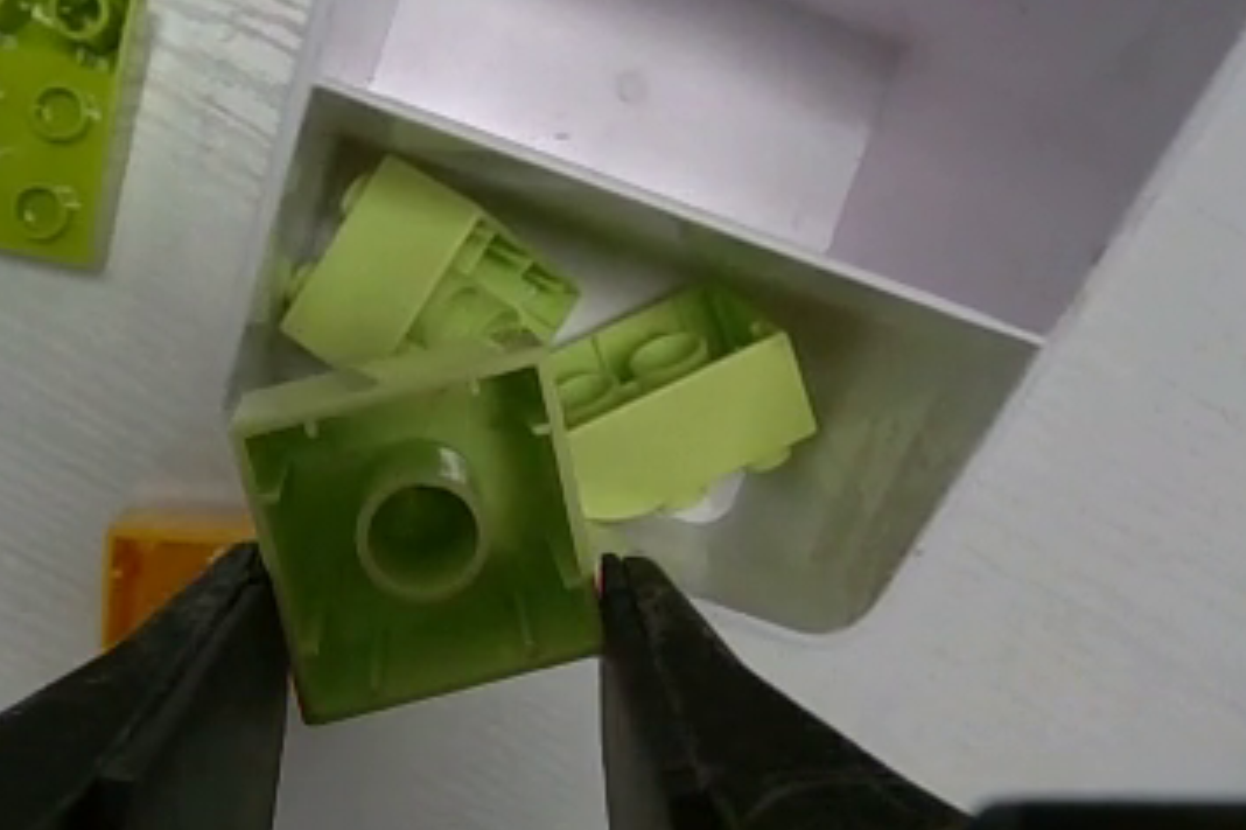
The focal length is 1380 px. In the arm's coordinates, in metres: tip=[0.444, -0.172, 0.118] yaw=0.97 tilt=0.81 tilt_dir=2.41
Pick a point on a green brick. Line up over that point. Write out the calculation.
Green brick: at (26, 82)
Spot straight below the gripper: (445, 584)
Gap right in the image ≈ -0.061 m
Gap up in the image ≈ 0.066 m
Image right, in the arm's axes = (cos(yaw), sin(yaw)) = (cos(0.97), sin(0.97)) = (0.565, 0.825)
Image up, in the arm's axes = (-sin(yaw), cos(yaw)) = (-0.825, 0.565)
Move = gap right × image right + gap up × image up = -0.061 × (0.565, 0.825) + 0.066 × (-0.825, 0.565) = (-0.089, -0.013) m
New position = tip + move = (0.444, -0.172) + (-0.089, -0.013) = (0.355, -0.185) m
Distance to move = √((-0.089)² + (-0.013)²) = 0.090 m
Lined up before moving (within 0.02 m)? 0.090 ≥ 0.02, so no
